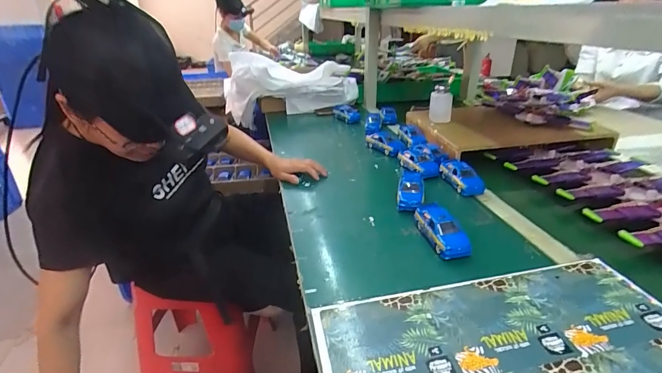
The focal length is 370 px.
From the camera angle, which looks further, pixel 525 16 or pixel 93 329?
pixel 93 329

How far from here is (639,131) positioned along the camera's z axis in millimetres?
1095

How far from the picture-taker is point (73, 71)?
51.5 cm

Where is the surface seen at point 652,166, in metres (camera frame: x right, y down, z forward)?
(0.734, -0.045, 0.834)

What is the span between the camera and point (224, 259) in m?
0.88

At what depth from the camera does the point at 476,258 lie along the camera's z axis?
0.61 m

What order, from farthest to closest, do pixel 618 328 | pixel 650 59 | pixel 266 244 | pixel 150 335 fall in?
pixel 650 59 → pixel 150 335 → pixel 266 244 → pixel 618 328

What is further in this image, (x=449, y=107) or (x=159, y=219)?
(x=449, y=107)

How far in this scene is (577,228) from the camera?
0.74m

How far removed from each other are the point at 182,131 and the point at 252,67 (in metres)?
1.02

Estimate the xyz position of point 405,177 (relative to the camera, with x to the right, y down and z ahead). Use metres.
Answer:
(0.161, -0.020, 0.796)

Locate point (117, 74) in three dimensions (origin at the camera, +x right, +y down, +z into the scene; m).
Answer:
(-0.308, -0.161, 0.526)

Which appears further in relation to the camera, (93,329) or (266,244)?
(93,329)

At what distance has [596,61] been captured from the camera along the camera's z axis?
1.53 m

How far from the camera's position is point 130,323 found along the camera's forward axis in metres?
1.46

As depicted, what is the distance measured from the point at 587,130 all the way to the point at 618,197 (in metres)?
0.30

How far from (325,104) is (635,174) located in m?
1.05

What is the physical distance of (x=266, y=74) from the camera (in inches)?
57.43

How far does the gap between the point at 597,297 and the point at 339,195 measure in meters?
0.49

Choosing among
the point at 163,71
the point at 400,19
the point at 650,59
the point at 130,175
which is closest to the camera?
the point at 163,71

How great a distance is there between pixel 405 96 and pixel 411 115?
45.9cm

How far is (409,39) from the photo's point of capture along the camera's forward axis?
2.49 m

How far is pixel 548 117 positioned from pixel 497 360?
80.2 centimetres
